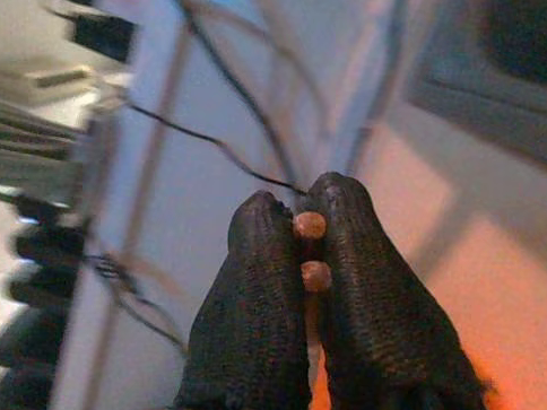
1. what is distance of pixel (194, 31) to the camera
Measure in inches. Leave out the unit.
16.0
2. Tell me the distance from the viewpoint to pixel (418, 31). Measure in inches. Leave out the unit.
15.9
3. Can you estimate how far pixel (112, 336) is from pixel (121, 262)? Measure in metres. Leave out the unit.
0.104
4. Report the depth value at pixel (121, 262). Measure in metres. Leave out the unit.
0.493
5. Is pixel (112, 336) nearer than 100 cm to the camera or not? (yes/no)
Yes.
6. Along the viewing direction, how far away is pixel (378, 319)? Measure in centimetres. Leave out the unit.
6.4
